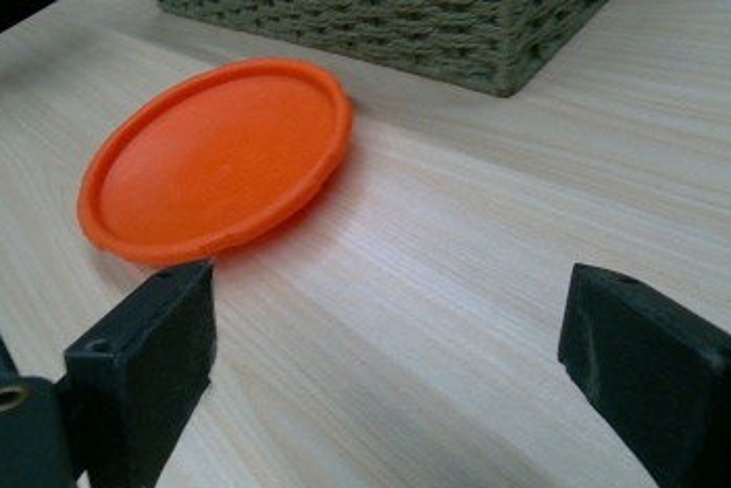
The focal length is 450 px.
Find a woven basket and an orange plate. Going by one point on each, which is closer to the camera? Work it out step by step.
Woven basket: at (477, 44), depth ~ 21.8 cm
Orange plate: at (225, 153), depth ~ 25.4 cm
Comparison: 21.8 < 25.4
Closer to the camera: woven basket
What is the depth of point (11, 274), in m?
0.250
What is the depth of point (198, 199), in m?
0.237
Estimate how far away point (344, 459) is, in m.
0.145
